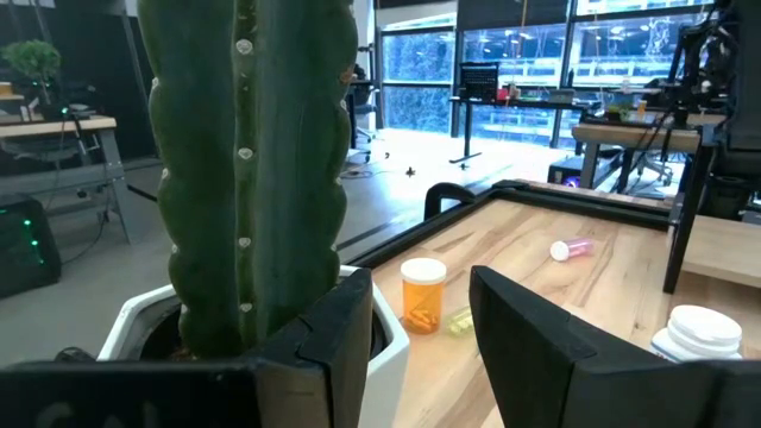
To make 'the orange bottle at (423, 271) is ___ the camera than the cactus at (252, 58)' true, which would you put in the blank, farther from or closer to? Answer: farther from
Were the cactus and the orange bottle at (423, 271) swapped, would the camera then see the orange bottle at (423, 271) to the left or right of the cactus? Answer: left
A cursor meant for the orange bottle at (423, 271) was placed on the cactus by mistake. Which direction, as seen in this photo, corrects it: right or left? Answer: right
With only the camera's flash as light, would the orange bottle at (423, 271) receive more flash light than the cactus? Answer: no
